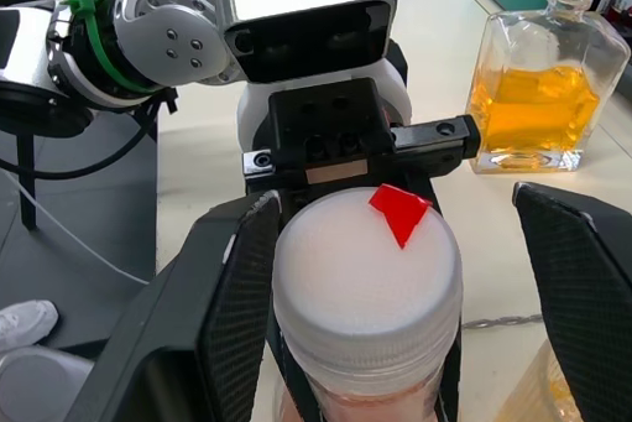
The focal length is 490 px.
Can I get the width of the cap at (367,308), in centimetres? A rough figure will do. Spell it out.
Four centimetres.
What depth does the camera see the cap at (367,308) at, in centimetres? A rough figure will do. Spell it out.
Nine centimetres.
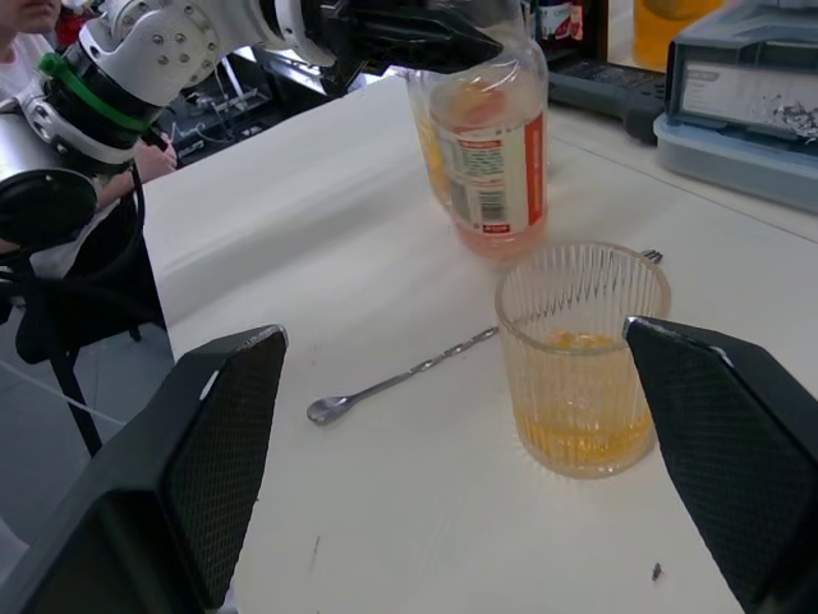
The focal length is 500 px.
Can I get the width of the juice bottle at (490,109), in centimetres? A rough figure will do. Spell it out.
Seven centimetres.
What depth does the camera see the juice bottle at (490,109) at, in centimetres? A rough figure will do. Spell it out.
Twenty-nine centimetres.
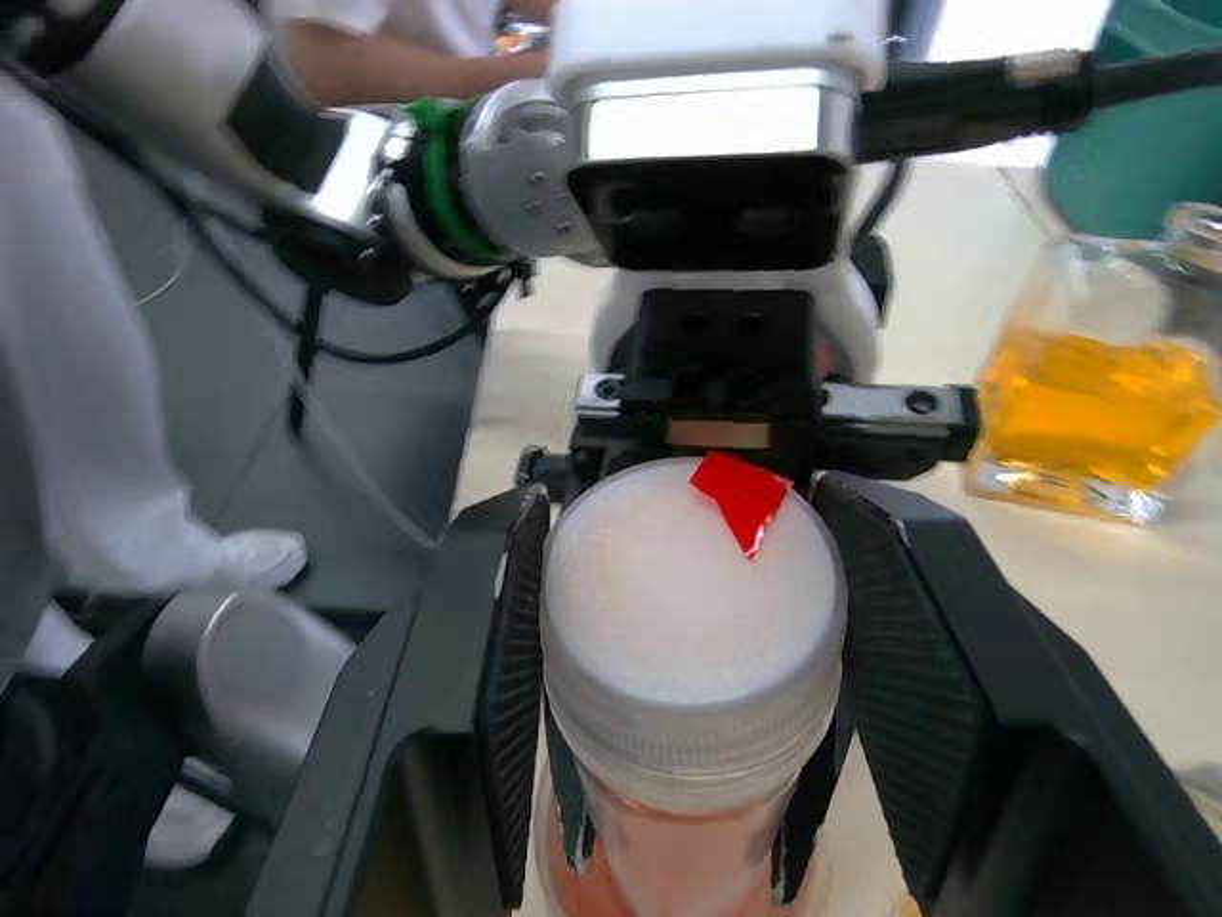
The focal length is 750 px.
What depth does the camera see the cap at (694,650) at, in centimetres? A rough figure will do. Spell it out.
Eight centimetres.
